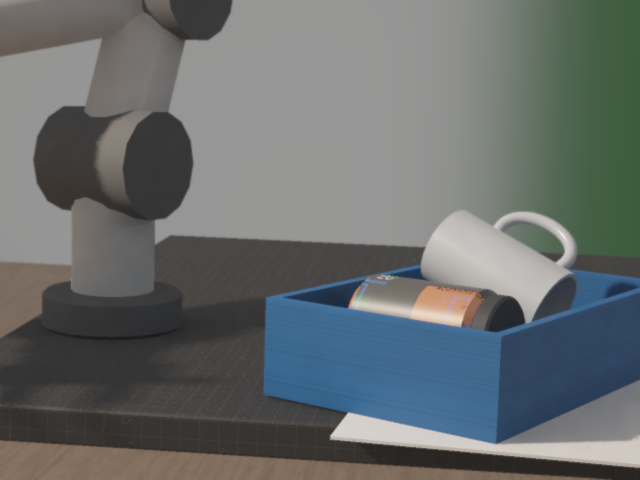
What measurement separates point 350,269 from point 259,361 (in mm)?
507

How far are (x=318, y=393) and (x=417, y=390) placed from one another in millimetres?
87

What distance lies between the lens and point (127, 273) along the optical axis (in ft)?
4.13

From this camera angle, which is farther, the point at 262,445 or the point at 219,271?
the point at 219,271

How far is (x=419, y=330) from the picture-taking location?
971 mm

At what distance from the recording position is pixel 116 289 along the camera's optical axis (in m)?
1.26

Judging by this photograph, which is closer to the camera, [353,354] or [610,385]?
[353,354]

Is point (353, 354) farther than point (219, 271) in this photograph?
No

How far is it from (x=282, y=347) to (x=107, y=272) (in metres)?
0.27

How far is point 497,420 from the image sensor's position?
94.2 centimetres

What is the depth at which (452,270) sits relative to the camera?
111.3 centimetres

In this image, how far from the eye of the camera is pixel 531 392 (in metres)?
0.98

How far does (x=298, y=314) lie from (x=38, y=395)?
0.20 meters

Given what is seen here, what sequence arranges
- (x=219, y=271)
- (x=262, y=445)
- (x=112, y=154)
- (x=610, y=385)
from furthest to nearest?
(x=219, y=271), (x=112, y=154), (x=610, y=385), (x=262, y=445)

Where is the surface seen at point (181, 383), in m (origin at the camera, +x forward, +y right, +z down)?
(1.093, -0.109, 0.113)

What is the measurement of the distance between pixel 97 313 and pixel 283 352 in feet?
0.84

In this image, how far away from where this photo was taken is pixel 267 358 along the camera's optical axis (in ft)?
3.46

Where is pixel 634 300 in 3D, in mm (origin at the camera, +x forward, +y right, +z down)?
(1116, 253, 49)

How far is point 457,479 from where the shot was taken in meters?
3.17

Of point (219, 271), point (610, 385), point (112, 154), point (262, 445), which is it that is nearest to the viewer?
point (262, 445)

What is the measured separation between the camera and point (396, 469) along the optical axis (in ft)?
10.59

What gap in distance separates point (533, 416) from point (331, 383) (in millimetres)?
148

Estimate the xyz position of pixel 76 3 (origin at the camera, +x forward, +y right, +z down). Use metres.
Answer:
(1.215, -0.213, -0.207)
